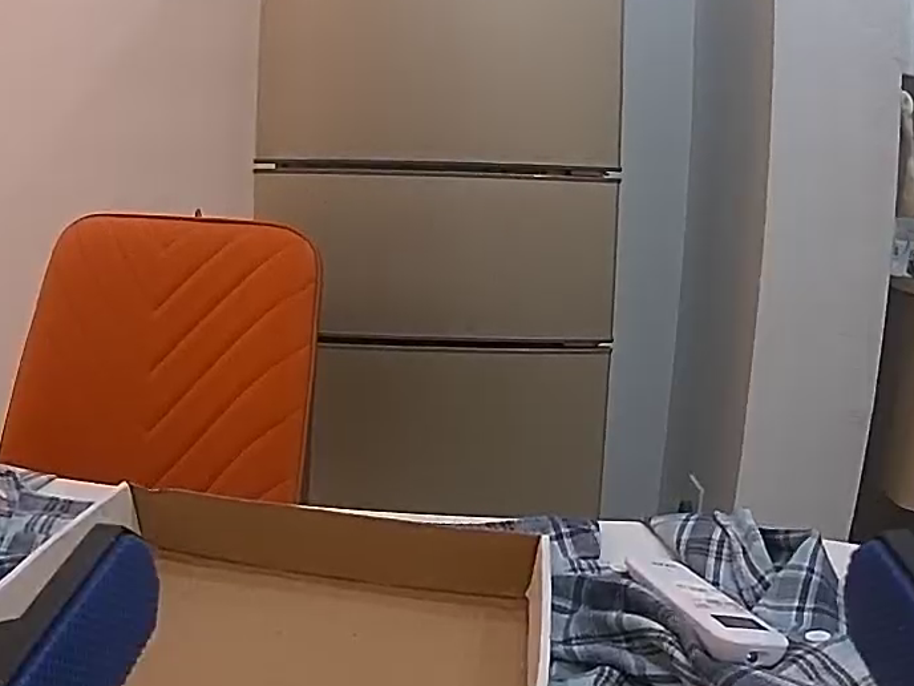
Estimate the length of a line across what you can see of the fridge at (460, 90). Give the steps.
Physical size ≈ 51.5 cm
Edge pixels: (259, 84), (619, 96)
Size in the image = √((619 - 259)² + (96 - 84)²) = 360 px
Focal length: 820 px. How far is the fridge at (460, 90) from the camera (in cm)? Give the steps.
Distance from the camera = focal length · physical size / size in the image = 820 · 51.5 / 360 = 117.3 cm
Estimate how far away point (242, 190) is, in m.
1.644
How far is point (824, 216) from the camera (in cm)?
124.6
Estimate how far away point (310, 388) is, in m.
0.685
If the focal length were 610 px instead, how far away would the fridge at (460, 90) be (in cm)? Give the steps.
Distance from the camera = focal length · physical size / size in the image = 610 · 51.5 / 360 = 87.3 cm
